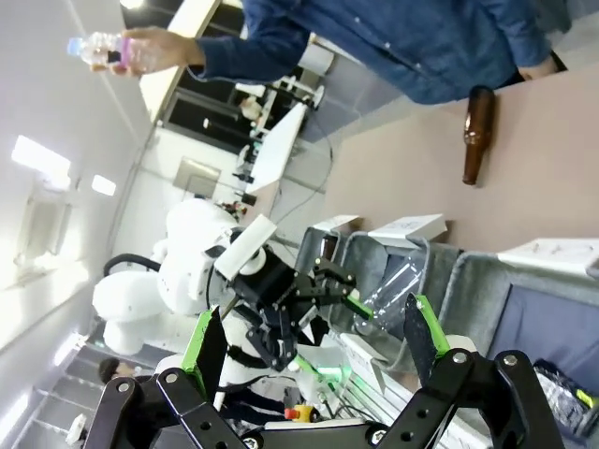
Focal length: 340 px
farther from lens, the spot at (x=167, y=196) or the spot at (x=79, y=226): spot at (x=167, y=196)
the spot at (x=64, y=214) z distance from camera (cm): 307
range to the spot at (x=15, y=153) (cm): 192
depth to the spot at (x=43, y=360) (cm): 295
measured depth of the spot at (x=490, y=251) (cm): 46
dist the spot at (x=79, y=226) to the spot at (x=15, y=153) (cm): 173
the spot at (x=43, y=360) to the spot at (x=257, y=28) dist (cm): 409
the spot at (x=257, y=28) distance from viewpoint (cm): 55
